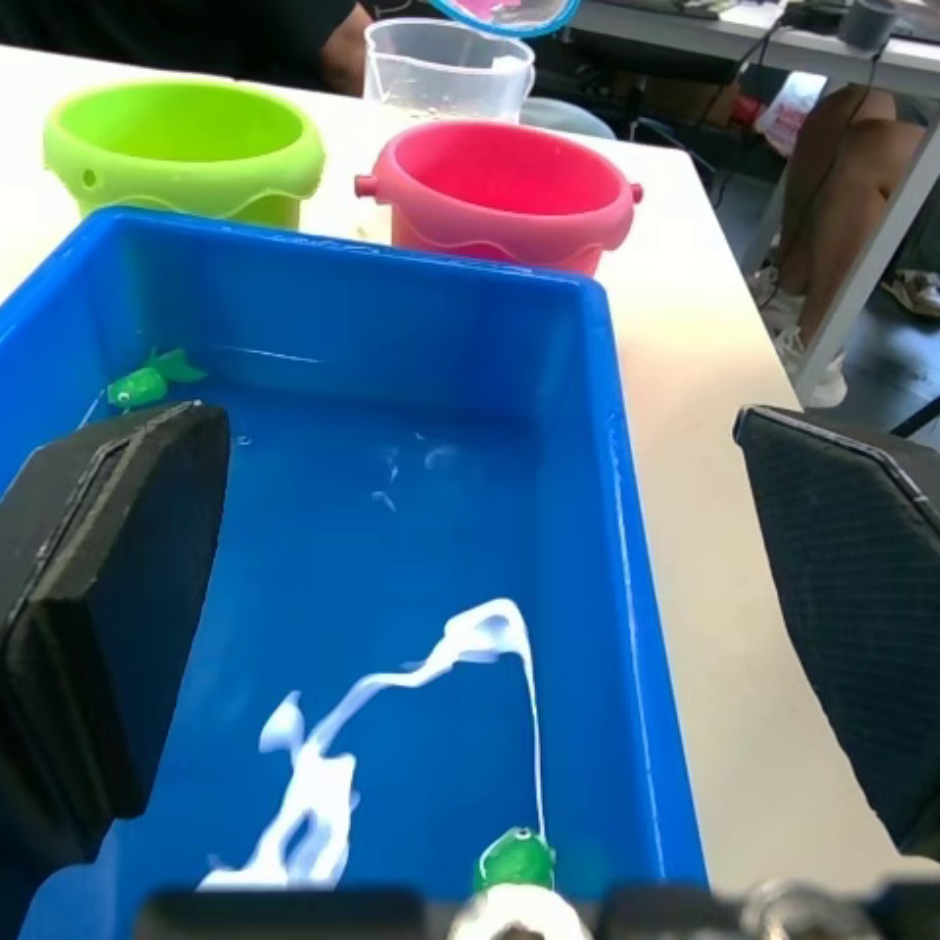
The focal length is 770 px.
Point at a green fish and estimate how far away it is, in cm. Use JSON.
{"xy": [516, 858], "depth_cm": 18.6}
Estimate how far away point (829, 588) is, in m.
0.078
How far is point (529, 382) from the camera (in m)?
0.312
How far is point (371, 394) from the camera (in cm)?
32.4
